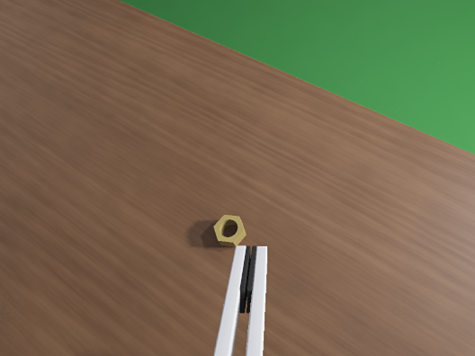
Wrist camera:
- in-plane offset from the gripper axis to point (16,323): left by 0.16 m / down by 0.08 m
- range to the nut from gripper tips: 0.10 m
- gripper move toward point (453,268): right by 0.13 m / down by 0.05 m / forward by 0.06 m
